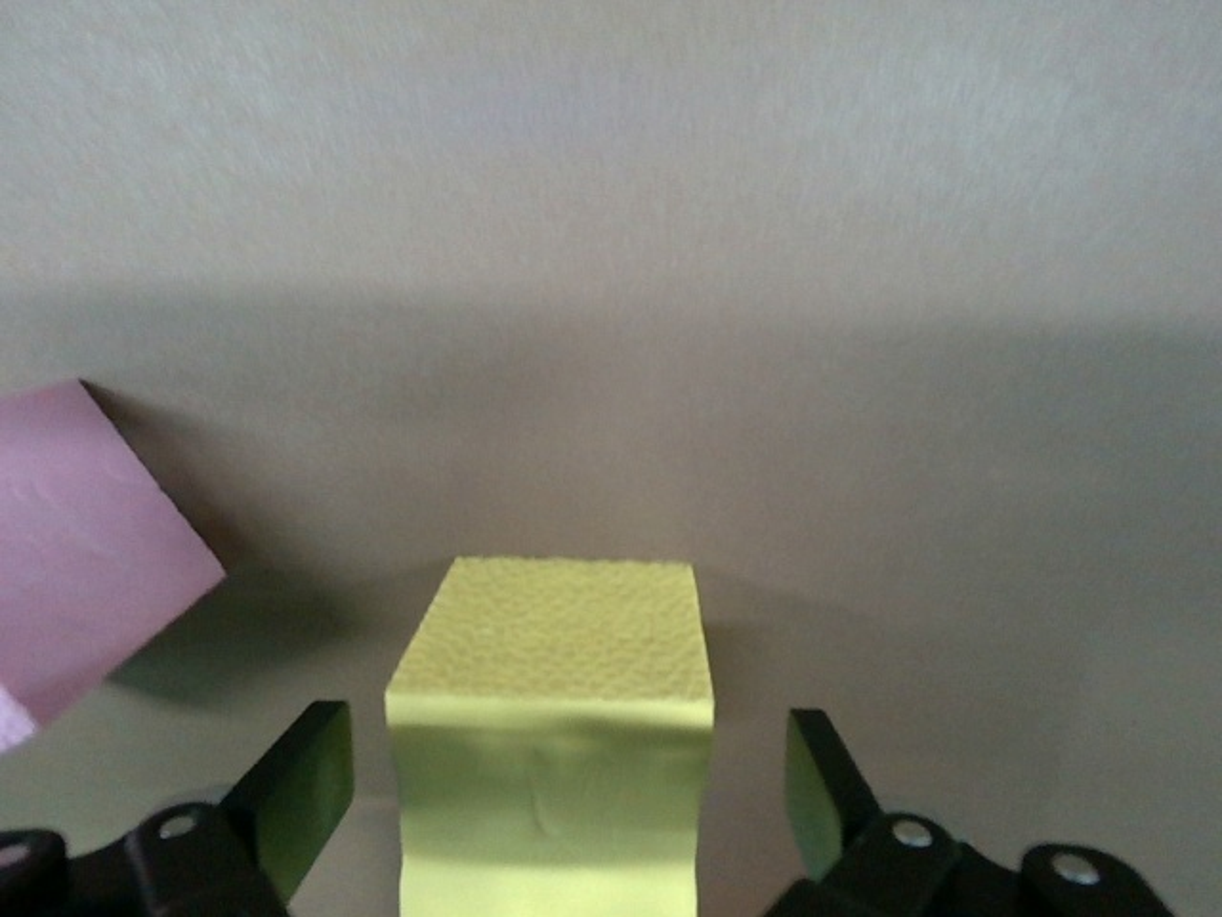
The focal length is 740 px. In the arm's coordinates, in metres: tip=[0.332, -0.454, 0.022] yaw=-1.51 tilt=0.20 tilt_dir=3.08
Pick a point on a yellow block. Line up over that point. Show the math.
Yellow block: pixel (552, 734)
Going straight down, the gripper lands at: (570, 746)
Offset right in the picture ≈ 0.000 m
Offset up in the picture ≈ 0.023 m
Picture right, in the arm's axes = (cos(yaw), sin(yaw)) = (cos(-1.51), sin(-1.51)) = (0.061, -0.998)
Picture up, in the arm's axes = (-sin(yaw), cos(yaw)) = (0.998, 0.061)
Move = offset right · picture right + offset up · picture up = 0.000 · (0.061, -0.998) + 0.023 · (0.998, 0.061) = (0.023, 0.001) m
Target = tip + move = (0.332, -0.454) + (0.023, 0.001) = (0.355, -0.453) m
Length of the move = √(0.023² + 0.001²) = 0.023 m
Lined up already (within 0.02 m)? 0.023 ≥ 0.02, so no
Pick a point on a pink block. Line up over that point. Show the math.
Pink block: pixel (86, 554)
Going straight down, the gripper lands at: (570, 746)
Offset right in the picture ≈ -0.098 m
Offset up in the picture ≈ 0.048 m
Picture right, in the arm's axes = (cos(yaw), sin(yaw)) = (cos(-1.51), sin(-1.51)) = (0.061, -0.998)
Picture up, in the arm's axes = (-sin(yaw), cos(yaw)) = (0.998, 0.061)
Move = offset right · picture right + offset up · picture up = -0.098 · (0.061, -0.998) + 0.048 · (0.998, 0.061) = (0.042, 0.101) m
Target = tip + move = (0.332, -0.454) + (0.042, 0.101) = (0.374, -0.353) m
Length of the move = √(0.042² + 0.101²) = 0.109 m
Lined up already (within 0.02 m)? 0.109 ≥ 0.02, so no
